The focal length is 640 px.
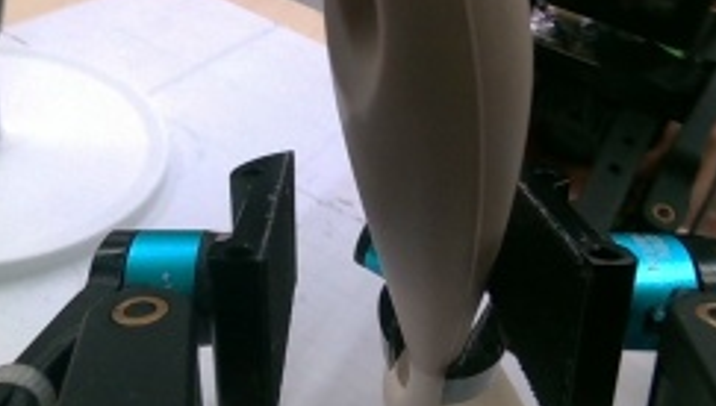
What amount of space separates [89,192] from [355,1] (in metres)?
0.296

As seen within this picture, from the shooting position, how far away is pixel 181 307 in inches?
2.74

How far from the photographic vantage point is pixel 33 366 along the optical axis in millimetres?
68

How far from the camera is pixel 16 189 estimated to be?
1.078ft

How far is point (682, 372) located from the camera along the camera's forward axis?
0.067 m

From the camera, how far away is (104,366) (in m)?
0.060

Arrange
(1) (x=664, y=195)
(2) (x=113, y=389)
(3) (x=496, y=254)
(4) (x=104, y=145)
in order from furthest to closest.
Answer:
(4) (x=104, y=145), (1) (x=664, y=195), (3) (x=496, y=254), (2) (x=113, y=389)

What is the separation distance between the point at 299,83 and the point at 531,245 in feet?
1.446

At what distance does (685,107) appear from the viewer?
0.173m

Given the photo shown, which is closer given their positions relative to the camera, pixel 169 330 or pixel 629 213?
pixel 169 330

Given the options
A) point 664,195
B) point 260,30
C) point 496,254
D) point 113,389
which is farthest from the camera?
point 260,30

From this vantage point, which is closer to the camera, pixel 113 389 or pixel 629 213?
pixel 113 389

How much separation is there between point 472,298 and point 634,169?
0.091 m

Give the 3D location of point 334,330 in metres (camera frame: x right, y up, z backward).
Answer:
(-0.013, -0.065, -0.330)

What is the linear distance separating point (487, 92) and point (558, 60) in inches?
4.59

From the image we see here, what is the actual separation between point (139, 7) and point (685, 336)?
554 mm

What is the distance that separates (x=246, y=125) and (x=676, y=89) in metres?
0.323

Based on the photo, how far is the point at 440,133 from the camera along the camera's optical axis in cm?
7.9

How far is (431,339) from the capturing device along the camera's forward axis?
0.369 ft

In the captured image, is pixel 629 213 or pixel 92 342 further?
pixel 629 213

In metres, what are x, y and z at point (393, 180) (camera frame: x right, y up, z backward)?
(0.005, 0.003, -0.089)

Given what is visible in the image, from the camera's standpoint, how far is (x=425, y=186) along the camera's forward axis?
8.5 cm

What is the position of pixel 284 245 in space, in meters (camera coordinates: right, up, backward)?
(-0.011, -0.006, -0.093)
